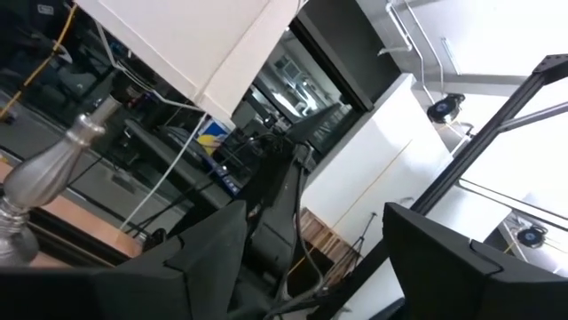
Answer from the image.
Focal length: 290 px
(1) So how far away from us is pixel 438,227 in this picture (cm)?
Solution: 8.2cm
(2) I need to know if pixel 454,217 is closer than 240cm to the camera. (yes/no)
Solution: No
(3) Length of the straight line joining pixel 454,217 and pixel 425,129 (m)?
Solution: 1.185m
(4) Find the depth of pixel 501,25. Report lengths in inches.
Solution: 93.0in
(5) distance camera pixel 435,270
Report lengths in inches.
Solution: 2.9in
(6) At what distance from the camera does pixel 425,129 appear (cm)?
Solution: 368.5cm
